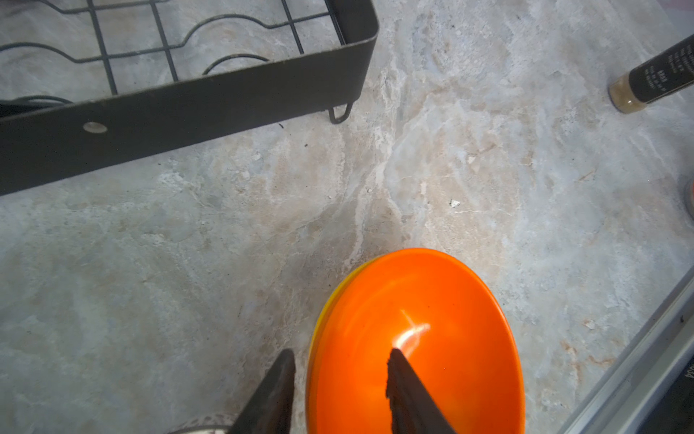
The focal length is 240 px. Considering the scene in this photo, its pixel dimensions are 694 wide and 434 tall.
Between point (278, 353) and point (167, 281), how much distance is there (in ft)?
0.294

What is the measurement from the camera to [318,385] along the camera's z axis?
0.087m

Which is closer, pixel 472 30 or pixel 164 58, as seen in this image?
pixel 164 58

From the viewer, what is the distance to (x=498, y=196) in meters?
0.217

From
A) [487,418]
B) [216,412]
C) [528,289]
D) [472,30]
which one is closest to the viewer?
[487,418]

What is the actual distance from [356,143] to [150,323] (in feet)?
0.629

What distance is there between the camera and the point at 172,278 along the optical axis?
16.7 centimetres

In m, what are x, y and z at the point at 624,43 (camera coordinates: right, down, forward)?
(0.314, -0.187, 0.271)

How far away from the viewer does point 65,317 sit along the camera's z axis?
0.508ft

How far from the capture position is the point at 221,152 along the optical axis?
18.5cm

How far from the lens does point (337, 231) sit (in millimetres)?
190

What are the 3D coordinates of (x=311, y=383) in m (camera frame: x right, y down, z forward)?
(-0.010, 0.053, 0.086)

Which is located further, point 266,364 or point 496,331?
point 266,364

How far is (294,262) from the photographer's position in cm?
18.1

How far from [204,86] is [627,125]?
15.37 inches

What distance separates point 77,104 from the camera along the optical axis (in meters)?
0.106

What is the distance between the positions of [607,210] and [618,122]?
93 millimetres

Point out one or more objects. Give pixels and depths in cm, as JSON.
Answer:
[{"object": "yellow bowl", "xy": [323, 321], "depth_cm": 9.7}, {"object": "orange bowl", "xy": [416, 338], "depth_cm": 14.1}]
